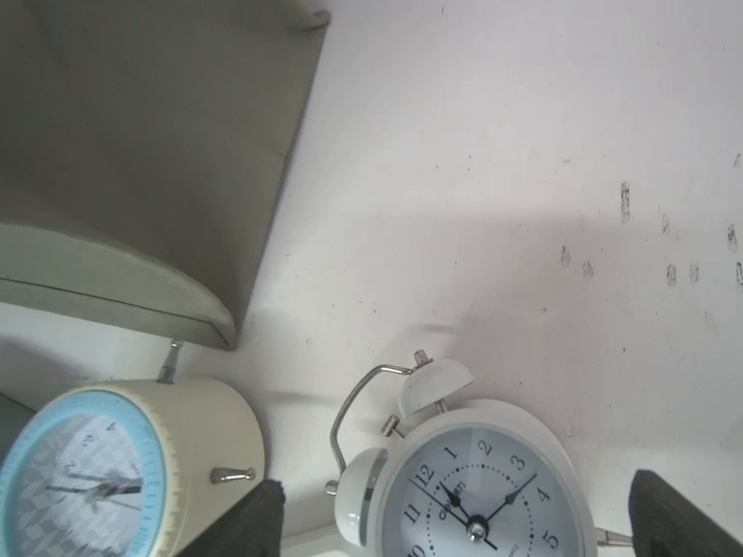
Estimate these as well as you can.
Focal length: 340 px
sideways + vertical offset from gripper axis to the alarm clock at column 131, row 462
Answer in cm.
Move 11.8 centimeters to the left and 3.2 centimeters down.
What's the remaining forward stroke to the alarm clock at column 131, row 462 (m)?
Still 0.033 meters.
